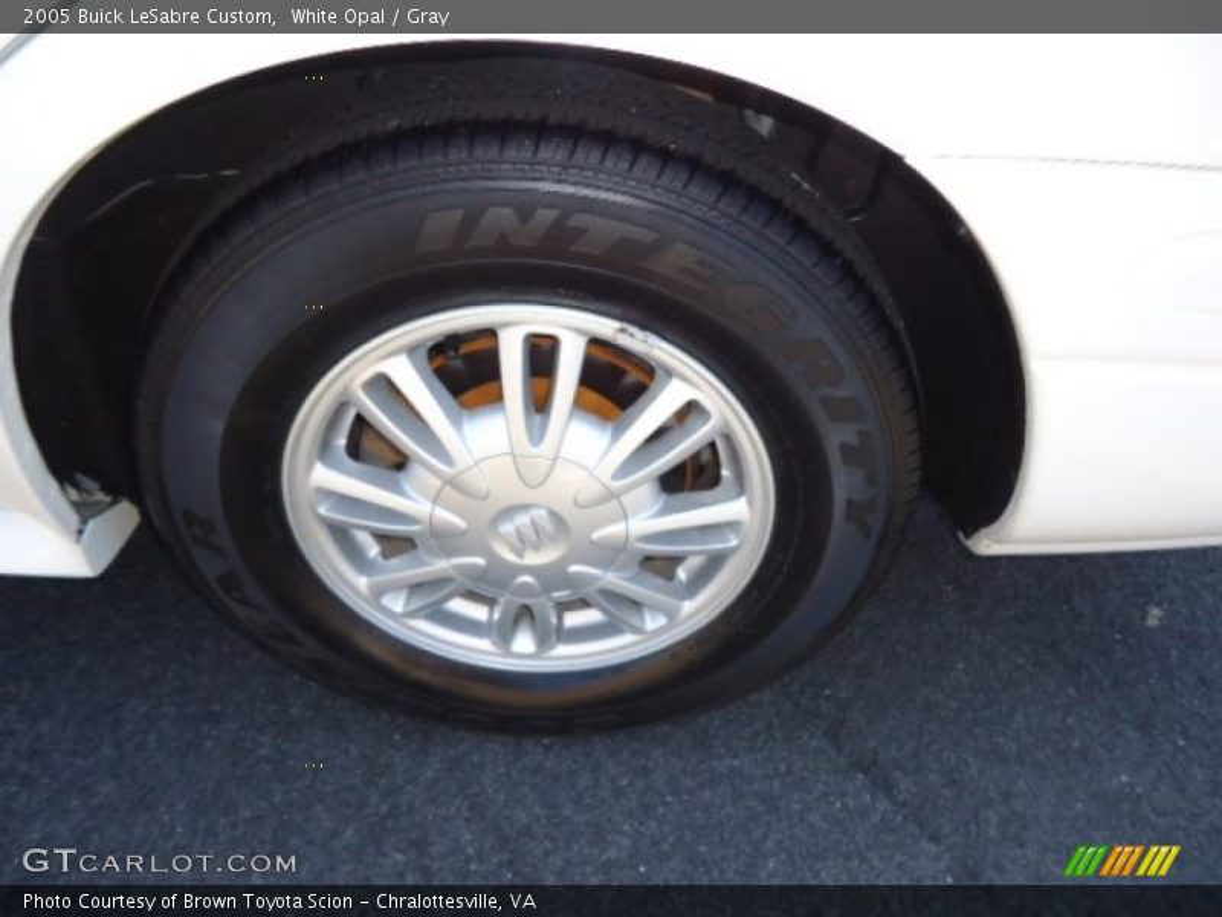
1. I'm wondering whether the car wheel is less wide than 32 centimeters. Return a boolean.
false
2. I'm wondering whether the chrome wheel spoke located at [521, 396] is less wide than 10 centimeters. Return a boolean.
true
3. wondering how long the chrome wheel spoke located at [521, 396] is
Approximately 13 centimeters.
